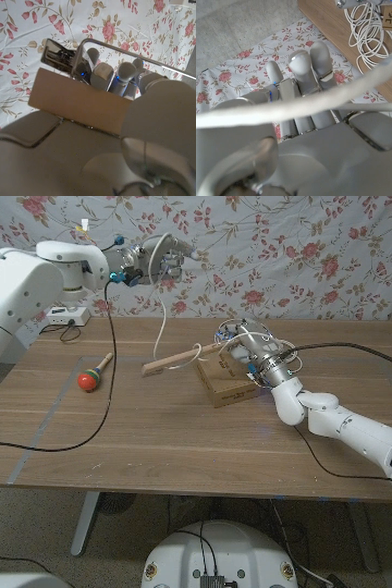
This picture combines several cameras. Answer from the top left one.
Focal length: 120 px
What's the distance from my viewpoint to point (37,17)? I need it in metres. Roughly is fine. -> 0.37 metres.
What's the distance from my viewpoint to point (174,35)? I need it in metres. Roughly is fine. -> 0.70 metres.
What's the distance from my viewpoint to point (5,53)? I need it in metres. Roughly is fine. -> 0.37 metres.
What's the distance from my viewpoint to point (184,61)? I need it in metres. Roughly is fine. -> 0.84 metres.
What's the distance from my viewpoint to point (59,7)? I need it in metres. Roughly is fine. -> 0.38 metres.
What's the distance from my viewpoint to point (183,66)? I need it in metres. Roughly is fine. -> 0.86 metres.
